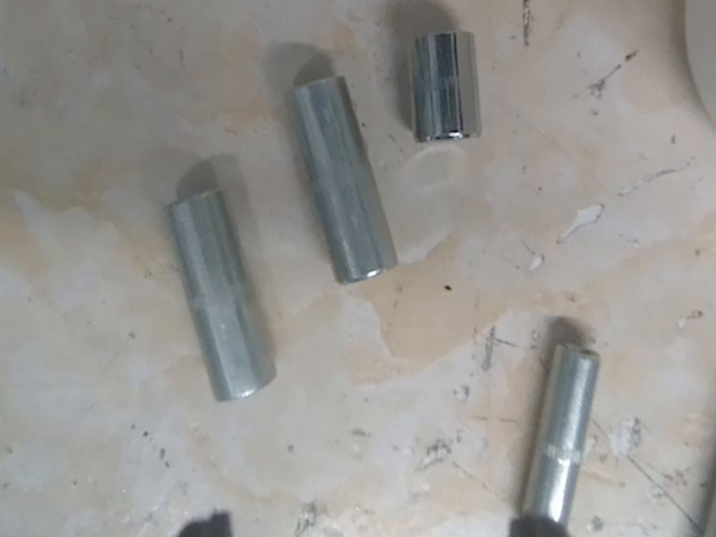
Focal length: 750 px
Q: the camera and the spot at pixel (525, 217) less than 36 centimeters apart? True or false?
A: True
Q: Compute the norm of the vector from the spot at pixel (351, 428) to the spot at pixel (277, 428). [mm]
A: 19 millimeters
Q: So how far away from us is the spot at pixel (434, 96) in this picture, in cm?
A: 18.3 centimeters
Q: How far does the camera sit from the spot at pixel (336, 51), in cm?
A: 19.4 centimeters
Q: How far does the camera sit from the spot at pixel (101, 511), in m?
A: 0.211 meters
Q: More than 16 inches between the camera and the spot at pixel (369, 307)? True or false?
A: False
